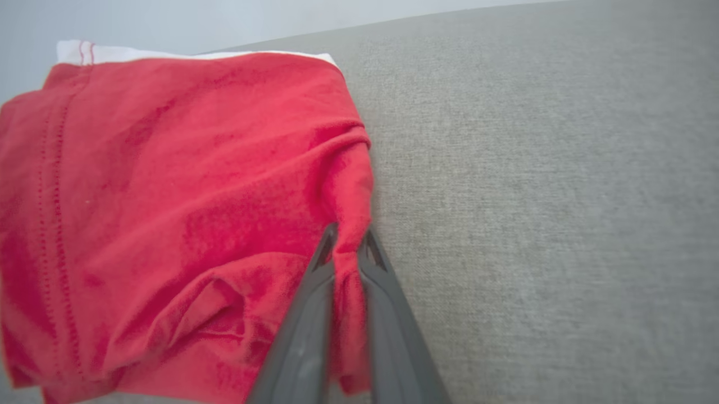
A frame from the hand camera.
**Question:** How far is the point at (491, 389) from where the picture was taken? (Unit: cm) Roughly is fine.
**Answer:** About 9 centimetres.

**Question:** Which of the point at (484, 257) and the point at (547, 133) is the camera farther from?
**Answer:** The point at (547, 133).

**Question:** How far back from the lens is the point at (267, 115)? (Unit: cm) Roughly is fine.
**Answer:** About 14 centimetres.

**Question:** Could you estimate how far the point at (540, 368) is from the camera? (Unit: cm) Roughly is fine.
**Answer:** About 9 centimetres.

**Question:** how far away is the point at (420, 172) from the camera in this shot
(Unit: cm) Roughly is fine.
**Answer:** About 14 centimetres.

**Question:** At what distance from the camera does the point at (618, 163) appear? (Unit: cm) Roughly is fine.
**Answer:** About 12 centimetres.

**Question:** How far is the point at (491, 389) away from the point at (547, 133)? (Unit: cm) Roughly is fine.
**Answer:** About 12 centimetres.

